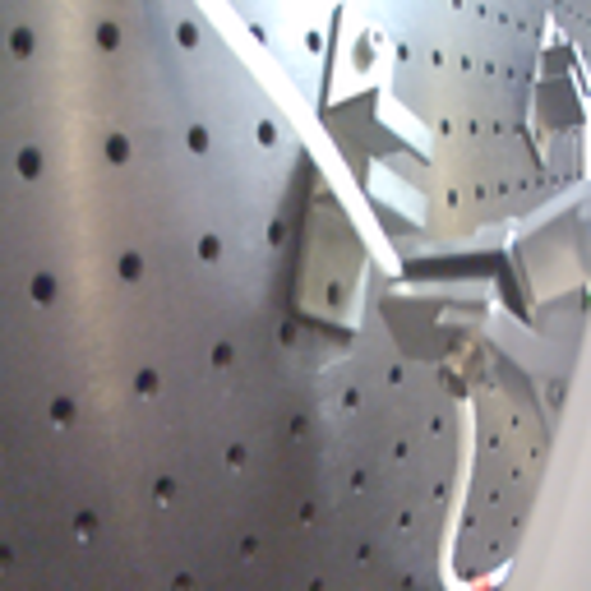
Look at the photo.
The estimated depth of the bracket located at (394, 196) from the camera is 6 inches.
The estimated depth of pixel (154, 385) from the camera is 5 inches.
The estimated depth of pixel (214, 524) from the camera is 6 inches.
The estimated depth of pixel (279, 214) from the camera is 6 inches.
The estimated depth of pixel (496, 177) from the camera is 9 inches.
The estimated depth of pixel (228, 500) from the camera is 6 inches.
distance from the bracket located at (394, 196) to pixel (136, 237) is roughly 3 inches
From the camera's viewpoint, the closer of pixel (265, 242) and pixel (136, 237) is pixel (136, 237).
